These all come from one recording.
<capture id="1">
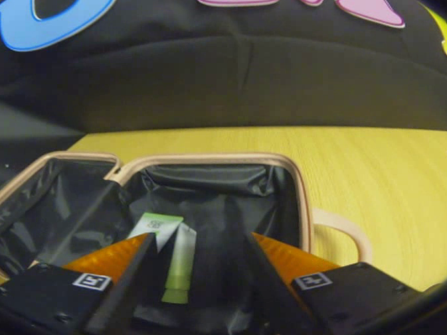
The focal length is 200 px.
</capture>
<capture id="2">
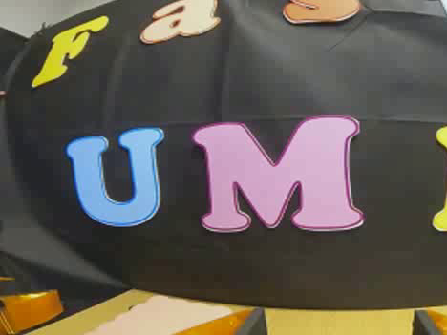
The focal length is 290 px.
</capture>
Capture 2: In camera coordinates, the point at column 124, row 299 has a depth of 76.0 centimeters.
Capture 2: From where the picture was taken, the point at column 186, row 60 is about 71.0 centimeters away.
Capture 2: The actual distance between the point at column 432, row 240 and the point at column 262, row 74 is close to 56.7 centimeters.
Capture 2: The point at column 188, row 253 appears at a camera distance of 71.4 centimeters.
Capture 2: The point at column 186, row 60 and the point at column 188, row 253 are 56.0 centimeters apart.
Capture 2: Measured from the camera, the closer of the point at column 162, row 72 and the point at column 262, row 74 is the point at column 262, row 74.
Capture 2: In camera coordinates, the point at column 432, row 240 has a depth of 48.2 centimeters.
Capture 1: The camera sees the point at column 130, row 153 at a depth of 38.0 centimeters.
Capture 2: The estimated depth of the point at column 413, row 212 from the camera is 49.6 centimeters.
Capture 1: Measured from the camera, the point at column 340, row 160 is 31.4 centimeters away.
